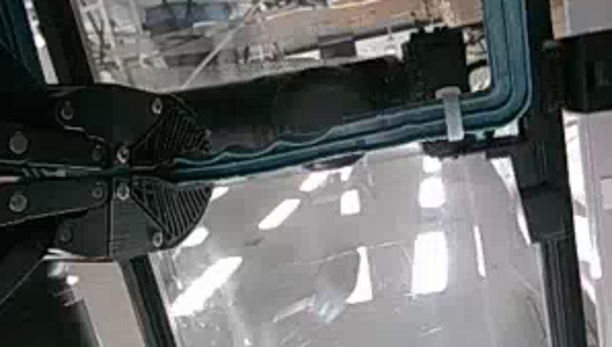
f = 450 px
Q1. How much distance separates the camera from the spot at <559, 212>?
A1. I'd say 0.318 m.

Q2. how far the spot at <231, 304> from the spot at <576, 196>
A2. About 0.506 m, straight-line.

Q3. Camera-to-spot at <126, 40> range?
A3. I'd estimate 0.656 m.

